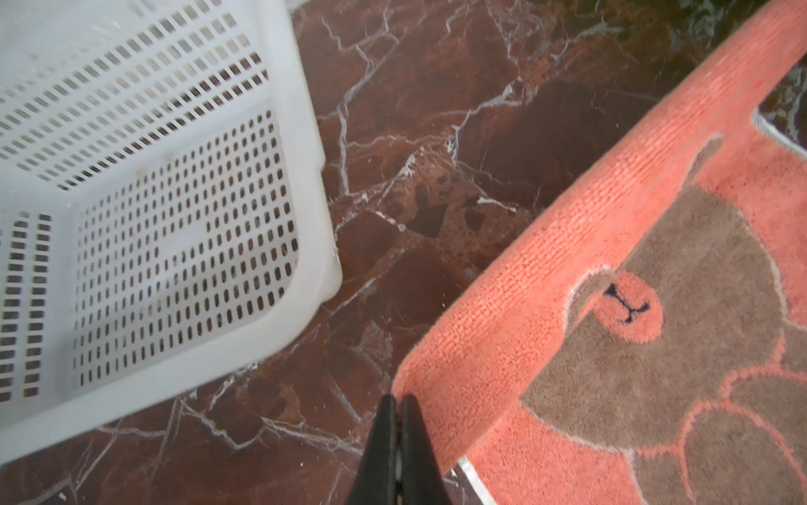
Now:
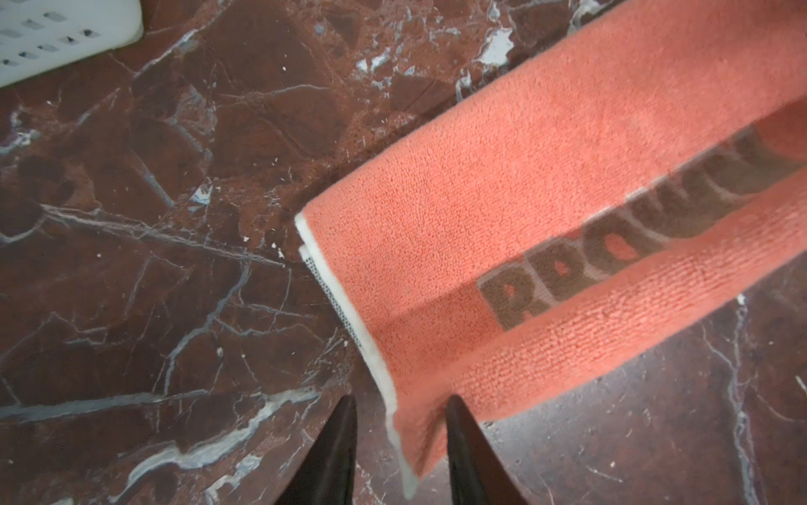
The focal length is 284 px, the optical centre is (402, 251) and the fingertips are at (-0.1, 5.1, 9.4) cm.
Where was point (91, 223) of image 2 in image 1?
[297, 435]
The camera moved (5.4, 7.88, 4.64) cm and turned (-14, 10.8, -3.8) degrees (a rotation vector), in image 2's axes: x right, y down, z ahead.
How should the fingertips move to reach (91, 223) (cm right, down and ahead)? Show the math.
Match in image 1: (297, 435)
Lens distortion: small
Without the rotation = (297, 435) rotated by (14, -10.8, 3.8) degrees = (238, 351)
Disparity in x = 238 - 91 = 147 px
Pixels from centre = 238 - 402 = -164 px
Depth = (focal length * move right - pixels from centre * move ahead) / disparity = (284 * 5.4 - (-164) * 4.64) / 147 = (1533.6 - (-760.96)) / 147 = 2294.56 / 147 = 15.6 cm
Right of the camera = (x - centre x) * depth / focal length = (91 - 402) * 15.6 / 284 = -17.1 cm
Down from the camera = (y - centre y) * depth / focal length = (223 - 251) * 15.6 / 284 = -1.5 cm
From the fingertips = (right, down, depth) - fingertips = (-17.1, -1.5, 15.6) - (-0.1, 5.1, 9.4) = (-17.0, -6.6, 6.2) cm
Between the fingers? no
